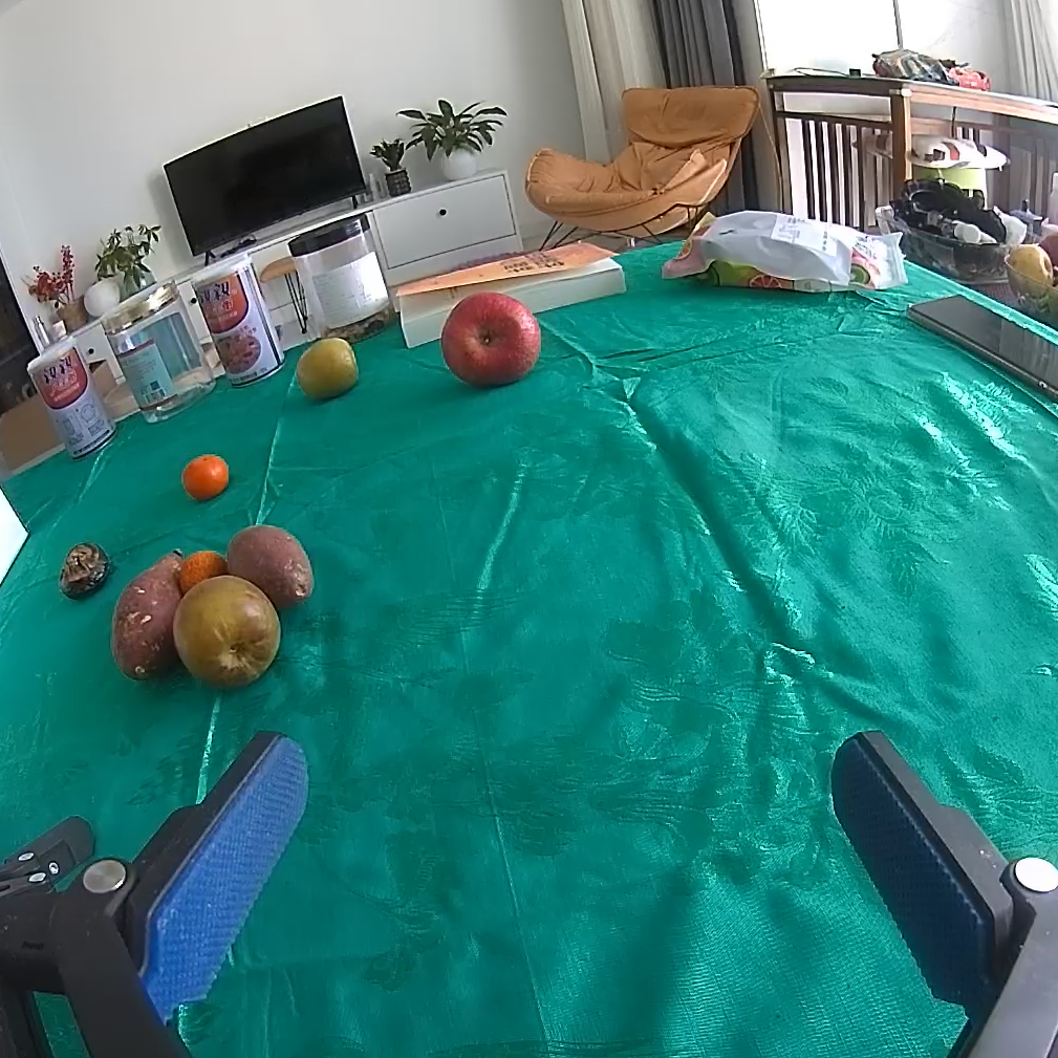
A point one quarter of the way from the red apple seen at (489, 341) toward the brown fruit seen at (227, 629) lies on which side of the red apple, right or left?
Left

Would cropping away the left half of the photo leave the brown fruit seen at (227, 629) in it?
No

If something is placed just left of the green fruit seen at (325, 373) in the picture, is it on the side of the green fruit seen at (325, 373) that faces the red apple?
No

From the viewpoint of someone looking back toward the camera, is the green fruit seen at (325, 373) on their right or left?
Right

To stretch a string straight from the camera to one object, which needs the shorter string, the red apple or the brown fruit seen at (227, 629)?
The brown fruit

